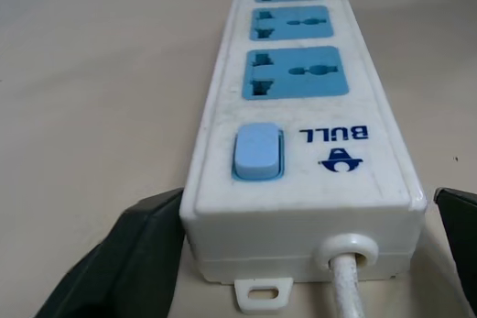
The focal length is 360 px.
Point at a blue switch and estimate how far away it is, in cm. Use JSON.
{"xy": [258, 140], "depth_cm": 9.1}
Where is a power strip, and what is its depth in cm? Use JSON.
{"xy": [303, 179], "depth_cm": 8.7}
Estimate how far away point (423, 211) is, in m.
0.08
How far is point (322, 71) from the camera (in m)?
0.12
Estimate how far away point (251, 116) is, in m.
0.10
